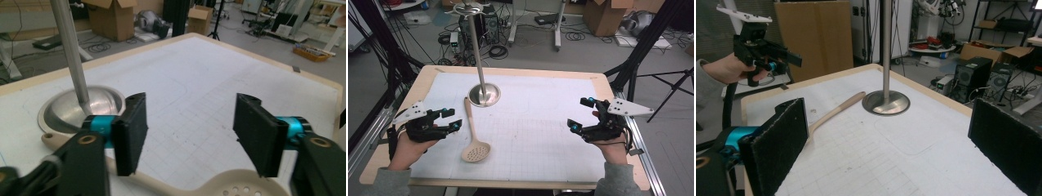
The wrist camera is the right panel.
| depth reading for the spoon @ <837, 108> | 0.513 metres |
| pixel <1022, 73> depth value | 2.400 metres |
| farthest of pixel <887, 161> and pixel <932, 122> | pixel <932, 122> |
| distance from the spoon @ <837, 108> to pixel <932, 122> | 0.264 metres |
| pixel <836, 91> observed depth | 0.624 metres |
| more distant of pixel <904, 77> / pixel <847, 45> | pixel <847, 45> |
